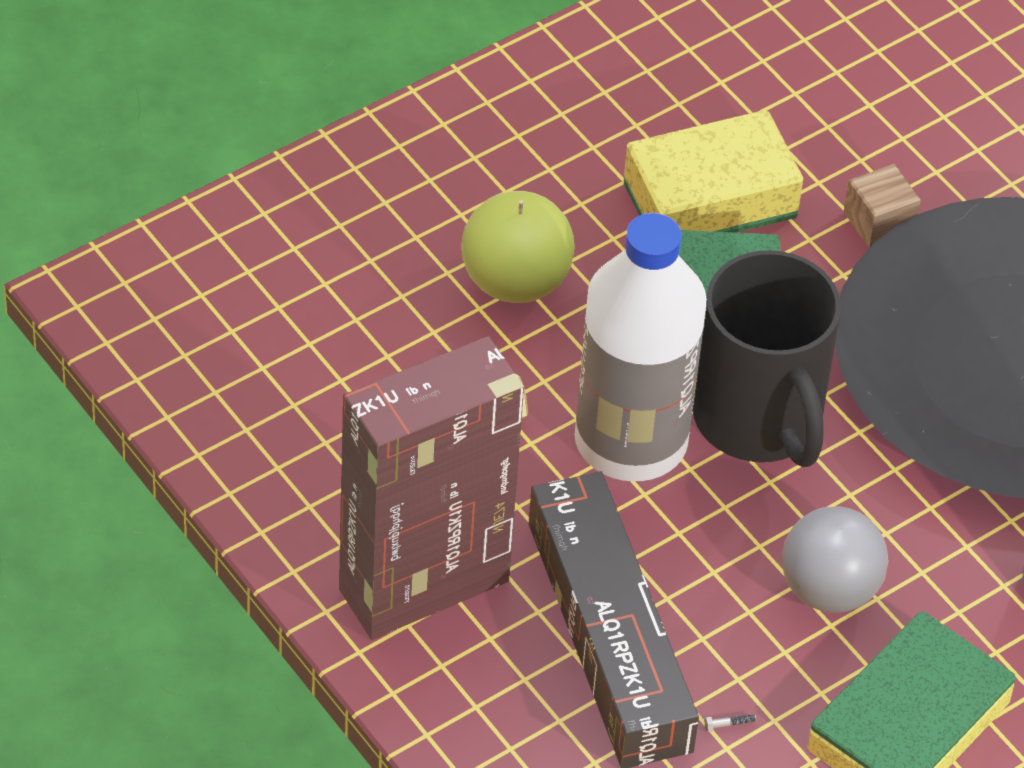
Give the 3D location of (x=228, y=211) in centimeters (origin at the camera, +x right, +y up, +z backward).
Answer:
(-17.2, 10.4, -250.6)

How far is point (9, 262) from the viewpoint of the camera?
3.337 m

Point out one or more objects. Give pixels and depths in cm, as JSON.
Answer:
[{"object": "ball", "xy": [834, 559], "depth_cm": 229.8}]

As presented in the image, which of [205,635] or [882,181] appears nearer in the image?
[882,181]

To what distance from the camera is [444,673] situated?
2.304 metres

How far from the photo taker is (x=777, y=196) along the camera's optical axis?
2498mm

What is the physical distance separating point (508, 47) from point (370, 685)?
491mm

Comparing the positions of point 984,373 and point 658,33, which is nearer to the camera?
point 984,373

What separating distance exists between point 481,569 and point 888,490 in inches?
9.90

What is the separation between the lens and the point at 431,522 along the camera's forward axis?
2256 millimetres

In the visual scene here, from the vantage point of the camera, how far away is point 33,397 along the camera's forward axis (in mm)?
3253

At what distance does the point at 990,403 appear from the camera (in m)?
2.435

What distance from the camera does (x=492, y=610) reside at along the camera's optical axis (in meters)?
2.332

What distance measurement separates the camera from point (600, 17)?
261.9 cm

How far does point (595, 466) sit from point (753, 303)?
13.3 cm

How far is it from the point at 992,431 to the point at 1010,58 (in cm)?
30.3

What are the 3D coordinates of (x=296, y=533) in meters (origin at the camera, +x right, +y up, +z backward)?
(-0.123, -0.085, -2.359)

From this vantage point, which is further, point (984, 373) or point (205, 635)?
point (205, 635)
